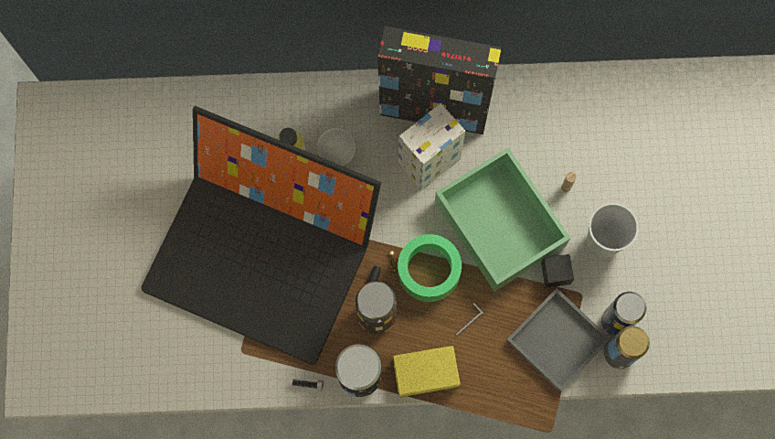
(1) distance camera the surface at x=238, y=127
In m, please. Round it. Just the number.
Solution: 2.0
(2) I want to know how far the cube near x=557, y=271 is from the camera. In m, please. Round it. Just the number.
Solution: 2.1
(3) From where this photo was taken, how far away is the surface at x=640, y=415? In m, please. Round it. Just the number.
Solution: 2.9
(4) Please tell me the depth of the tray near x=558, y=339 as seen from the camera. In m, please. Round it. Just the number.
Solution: 2.1
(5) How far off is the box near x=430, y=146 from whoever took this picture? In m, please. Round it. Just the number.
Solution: 2.0
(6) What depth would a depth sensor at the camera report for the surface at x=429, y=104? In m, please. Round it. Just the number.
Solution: 2.1
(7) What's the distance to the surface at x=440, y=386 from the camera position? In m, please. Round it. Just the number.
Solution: 2.1
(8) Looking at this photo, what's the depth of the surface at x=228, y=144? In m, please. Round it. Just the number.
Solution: 2.1
